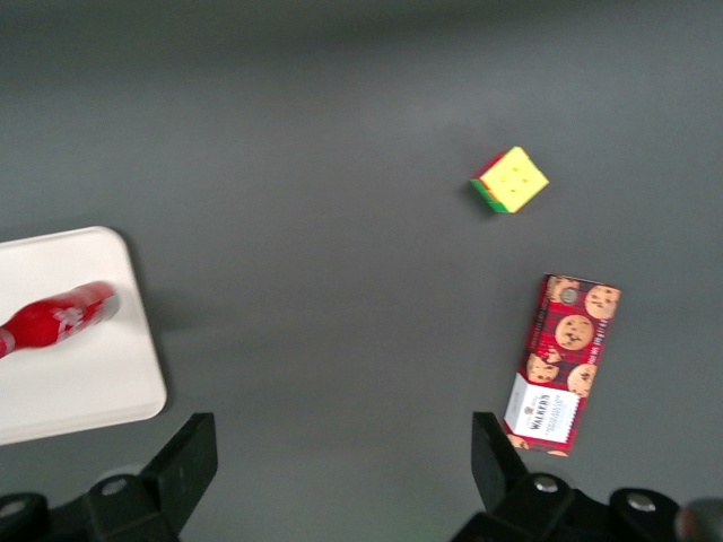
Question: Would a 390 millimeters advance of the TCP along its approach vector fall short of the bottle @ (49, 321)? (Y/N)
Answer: N.

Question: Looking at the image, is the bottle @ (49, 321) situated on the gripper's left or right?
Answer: Left.

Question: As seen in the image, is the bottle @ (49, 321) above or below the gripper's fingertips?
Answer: Above.

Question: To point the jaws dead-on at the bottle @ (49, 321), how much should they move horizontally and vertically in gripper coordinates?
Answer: 323 millimeters to the left / 36 millimeters down.

